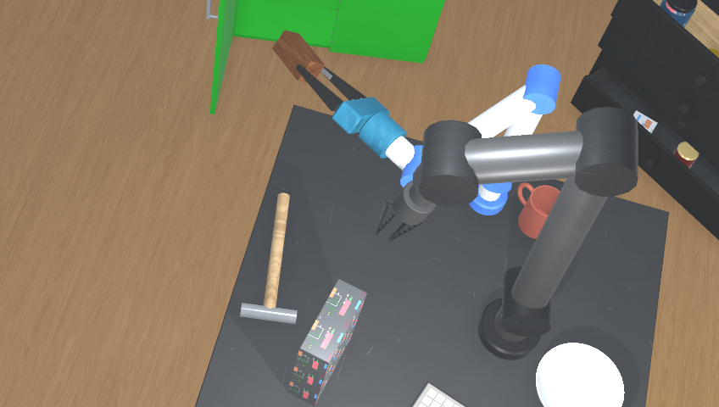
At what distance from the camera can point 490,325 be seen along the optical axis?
8.134 ft

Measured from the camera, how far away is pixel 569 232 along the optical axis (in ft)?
6.821

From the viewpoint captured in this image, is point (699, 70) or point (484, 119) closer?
point (484, 119)

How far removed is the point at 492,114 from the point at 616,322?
0.570 m

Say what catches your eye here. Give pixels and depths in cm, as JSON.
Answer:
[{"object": "mug", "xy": [535, 208], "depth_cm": 267.0}, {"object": "hammer", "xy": [273, 272], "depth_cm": 247.5}]

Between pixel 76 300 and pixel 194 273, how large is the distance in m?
0.321

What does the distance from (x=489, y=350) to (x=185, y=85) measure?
5.103ft

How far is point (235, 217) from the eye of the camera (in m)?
3.468

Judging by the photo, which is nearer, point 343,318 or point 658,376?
point 343,318

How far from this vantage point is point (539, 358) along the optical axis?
2499 mm

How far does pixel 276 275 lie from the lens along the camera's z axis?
247.4 centimetres

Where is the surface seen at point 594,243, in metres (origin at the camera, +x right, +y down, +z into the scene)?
(0.505, 0.086, 2.654)

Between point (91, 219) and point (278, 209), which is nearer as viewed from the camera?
point (278, 209)

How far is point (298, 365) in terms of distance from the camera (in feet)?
7.394

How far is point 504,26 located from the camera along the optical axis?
3960 millimetres

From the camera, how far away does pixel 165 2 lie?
149.67 inches

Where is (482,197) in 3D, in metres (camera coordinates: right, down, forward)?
(0.262, -0.012, 2.625)

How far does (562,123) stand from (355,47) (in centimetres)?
67.7
